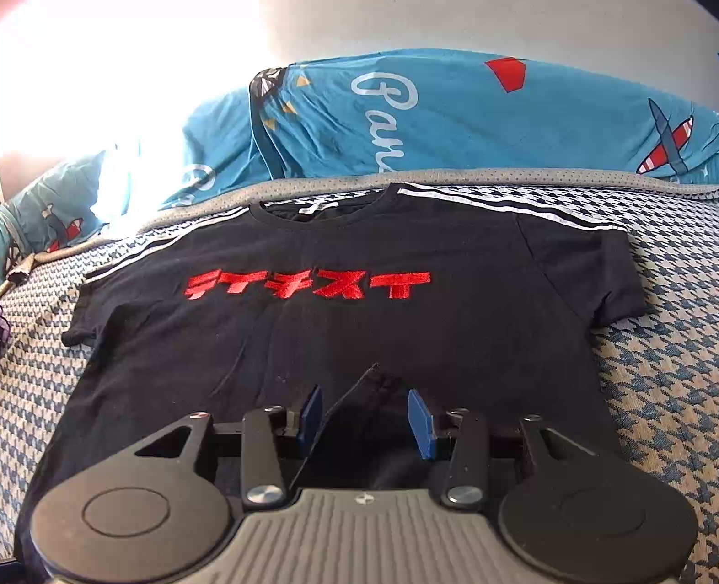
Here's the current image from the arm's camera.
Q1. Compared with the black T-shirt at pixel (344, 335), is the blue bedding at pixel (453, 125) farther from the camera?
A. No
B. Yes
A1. B

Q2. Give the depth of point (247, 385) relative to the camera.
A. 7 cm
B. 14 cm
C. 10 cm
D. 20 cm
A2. D

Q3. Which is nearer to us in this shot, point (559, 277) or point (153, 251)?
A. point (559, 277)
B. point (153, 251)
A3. A

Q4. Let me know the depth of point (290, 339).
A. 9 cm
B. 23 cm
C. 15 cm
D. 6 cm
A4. B

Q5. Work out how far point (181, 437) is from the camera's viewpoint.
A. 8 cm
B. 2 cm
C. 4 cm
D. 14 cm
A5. A

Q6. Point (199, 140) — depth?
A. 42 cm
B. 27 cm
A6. A

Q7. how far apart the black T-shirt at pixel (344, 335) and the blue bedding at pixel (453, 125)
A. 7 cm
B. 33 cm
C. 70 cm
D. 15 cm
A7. B

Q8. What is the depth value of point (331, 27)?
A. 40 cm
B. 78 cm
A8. A

